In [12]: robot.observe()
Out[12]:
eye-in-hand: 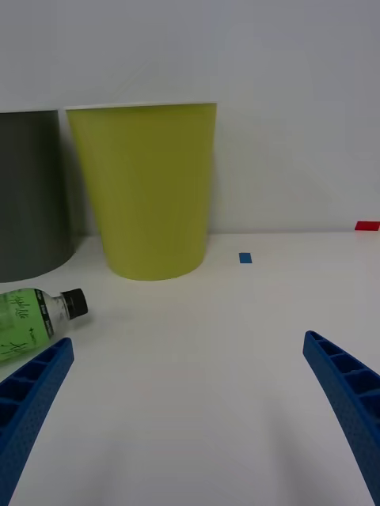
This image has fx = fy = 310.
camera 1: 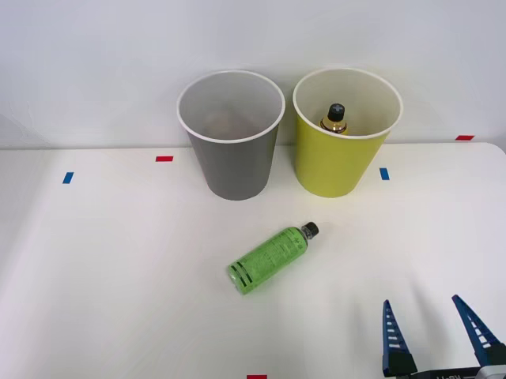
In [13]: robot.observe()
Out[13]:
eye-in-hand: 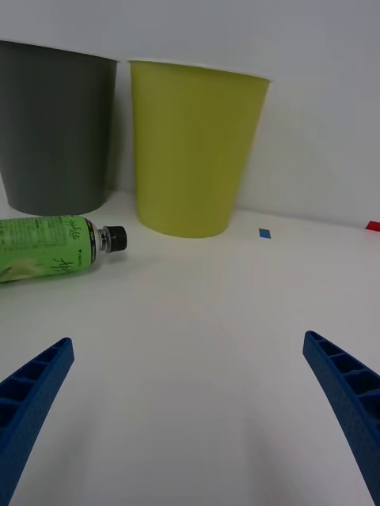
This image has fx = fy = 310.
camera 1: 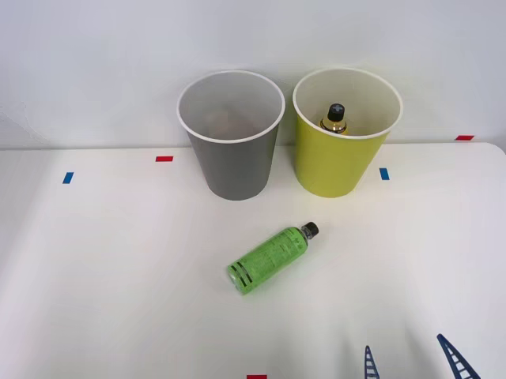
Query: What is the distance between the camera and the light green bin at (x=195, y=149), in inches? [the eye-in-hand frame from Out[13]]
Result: 16.0
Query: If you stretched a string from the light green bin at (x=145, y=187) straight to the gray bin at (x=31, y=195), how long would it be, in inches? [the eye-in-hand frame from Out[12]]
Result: 6.7
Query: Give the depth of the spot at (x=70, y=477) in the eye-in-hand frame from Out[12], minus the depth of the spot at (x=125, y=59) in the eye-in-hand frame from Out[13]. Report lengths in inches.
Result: -11.7
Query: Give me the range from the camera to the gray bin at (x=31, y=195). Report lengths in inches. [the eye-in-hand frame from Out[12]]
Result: 16.5
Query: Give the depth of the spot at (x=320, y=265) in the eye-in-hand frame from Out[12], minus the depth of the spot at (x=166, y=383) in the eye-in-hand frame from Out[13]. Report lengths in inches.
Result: 9.0
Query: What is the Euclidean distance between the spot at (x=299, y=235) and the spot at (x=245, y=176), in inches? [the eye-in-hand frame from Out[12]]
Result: 6.0
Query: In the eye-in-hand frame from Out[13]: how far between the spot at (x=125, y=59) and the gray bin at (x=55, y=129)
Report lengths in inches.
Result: 7.6
